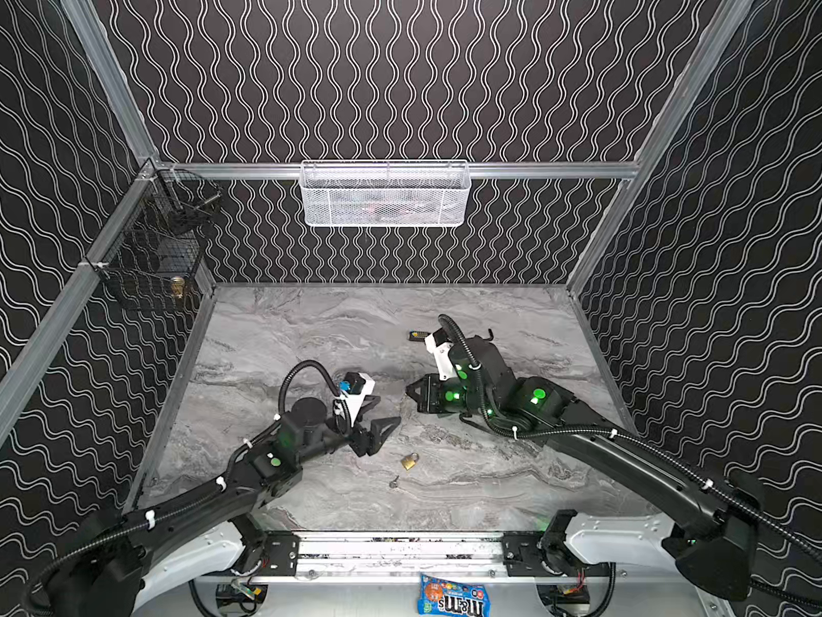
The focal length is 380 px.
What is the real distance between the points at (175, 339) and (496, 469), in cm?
90.5
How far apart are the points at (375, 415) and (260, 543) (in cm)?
37.8
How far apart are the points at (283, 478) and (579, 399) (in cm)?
43.9
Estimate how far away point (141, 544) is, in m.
0.433
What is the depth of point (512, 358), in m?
1.056
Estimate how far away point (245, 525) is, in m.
0.666
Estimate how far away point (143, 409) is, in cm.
92.3
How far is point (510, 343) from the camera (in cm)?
109.2
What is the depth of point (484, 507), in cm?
82.0
